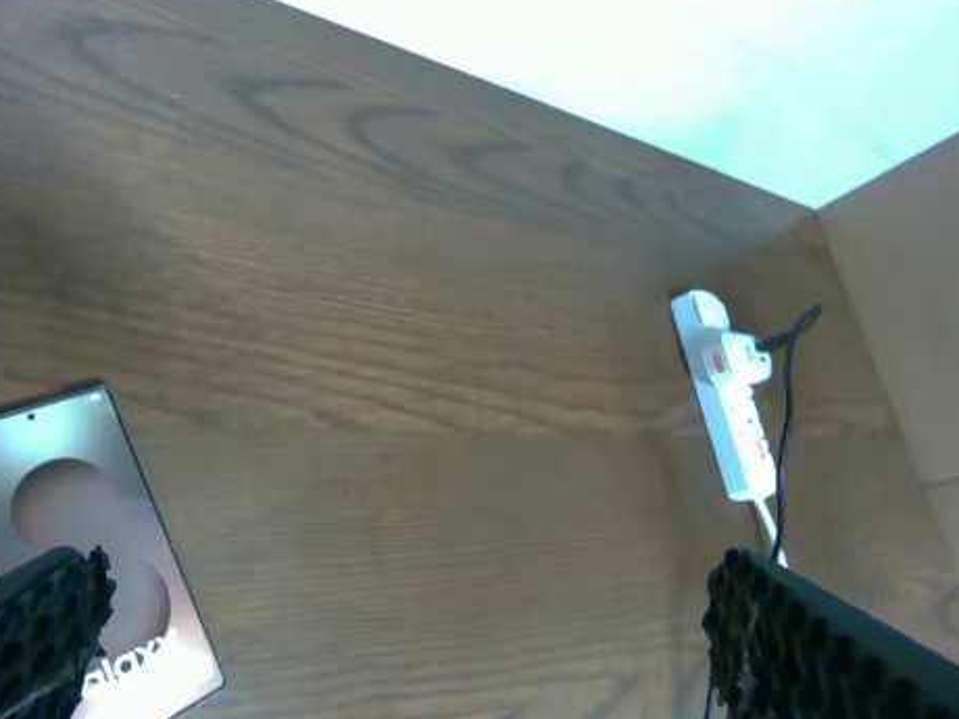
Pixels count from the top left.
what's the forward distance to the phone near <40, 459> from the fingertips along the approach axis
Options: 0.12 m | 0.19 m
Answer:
0.19 m
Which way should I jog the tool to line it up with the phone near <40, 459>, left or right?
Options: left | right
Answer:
left
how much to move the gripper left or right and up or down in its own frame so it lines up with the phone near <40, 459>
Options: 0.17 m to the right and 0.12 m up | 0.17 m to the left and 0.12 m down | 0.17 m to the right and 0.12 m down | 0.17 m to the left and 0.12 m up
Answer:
0.17 m to the left and 0.12 m down
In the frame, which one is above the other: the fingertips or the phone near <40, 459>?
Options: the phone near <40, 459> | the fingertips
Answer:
the phone near <40, 459>
